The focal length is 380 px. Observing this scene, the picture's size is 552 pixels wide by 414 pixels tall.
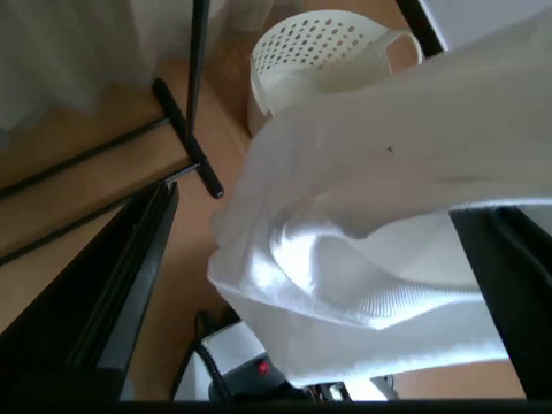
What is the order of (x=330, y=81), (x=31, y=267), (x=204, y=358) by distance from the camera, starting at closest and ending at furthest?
(x=204, y=358), (x=31, y=267), (x=330, y=81)

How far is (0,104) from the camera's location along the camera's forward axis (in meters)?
0.912

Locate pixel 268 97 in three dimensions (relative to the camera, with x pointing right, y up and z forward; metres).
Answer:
(-0.023, 0.358, 1.226)

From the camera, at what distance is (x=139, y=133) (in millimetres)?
1134

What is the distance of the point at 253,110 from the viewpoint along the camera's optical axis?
1.033 metres

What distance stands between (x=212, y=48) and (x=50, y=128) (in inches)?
21.42

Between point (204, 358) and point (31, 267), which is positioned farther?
point (31, 267)

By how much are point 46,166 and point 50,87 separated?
0.219 m

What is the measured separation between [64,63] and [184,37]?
0.372 meters

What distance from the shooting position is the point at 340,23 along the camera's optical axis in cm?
102.8

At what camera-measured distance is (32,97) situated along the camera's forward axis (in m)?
1.018

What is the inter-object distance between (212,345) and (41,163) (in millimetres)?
695

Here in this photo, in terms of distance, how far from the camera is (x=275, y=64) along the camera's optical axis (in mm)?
1160

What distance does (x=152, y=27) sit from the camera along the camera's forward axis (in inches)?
39.09

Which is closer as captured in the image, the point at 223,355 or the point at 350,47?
the point at 223,355

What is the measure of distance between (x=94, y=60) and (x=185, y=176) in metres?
0.394

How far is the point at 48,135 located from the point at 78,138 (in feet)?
0.254

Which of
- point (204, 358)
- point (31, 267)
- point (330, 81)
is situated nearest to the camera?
point (204, 358)

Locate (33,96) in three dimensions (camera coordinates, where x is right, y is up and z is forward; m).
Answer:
(-0.642, 0.296, 1.014)

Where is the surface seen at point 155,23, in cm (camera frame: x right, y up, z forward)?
(-32.1, 49.3, 101.7)

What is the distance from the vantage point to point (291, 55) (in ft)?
3.765

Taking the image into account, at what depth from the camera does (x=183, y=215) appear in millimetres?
1135

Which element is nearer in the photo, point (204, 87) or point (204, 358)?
point (204, 358)
